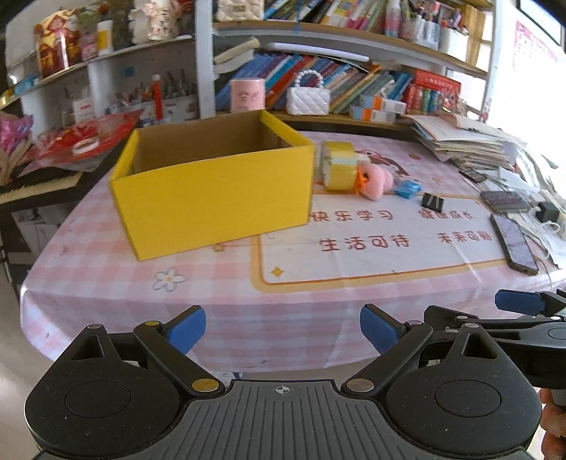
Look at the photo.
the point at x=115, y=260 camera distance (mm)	301
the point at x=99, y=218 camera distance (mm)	368
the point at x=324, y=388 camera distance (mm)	59
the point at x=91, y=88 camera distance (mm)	582
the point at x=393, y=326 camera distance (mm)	101
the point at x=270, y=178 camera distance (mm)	300
